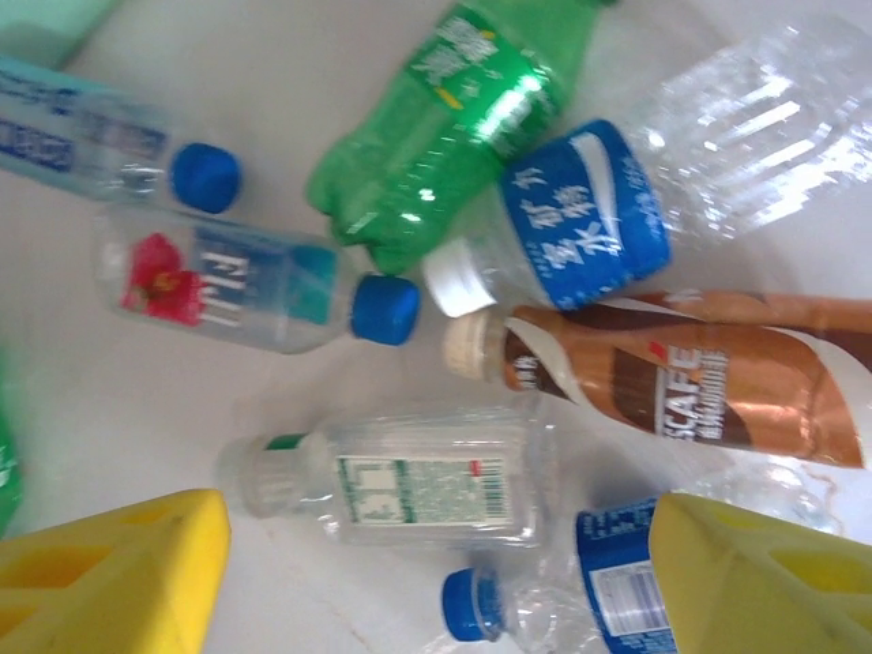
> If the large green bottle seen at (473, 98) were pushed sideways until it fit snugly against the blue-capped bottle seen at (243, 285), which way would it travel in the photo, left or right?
left
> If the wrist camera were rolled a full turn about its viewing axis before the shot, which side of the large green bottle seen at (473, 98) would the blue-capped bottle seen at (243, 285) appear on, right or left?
left
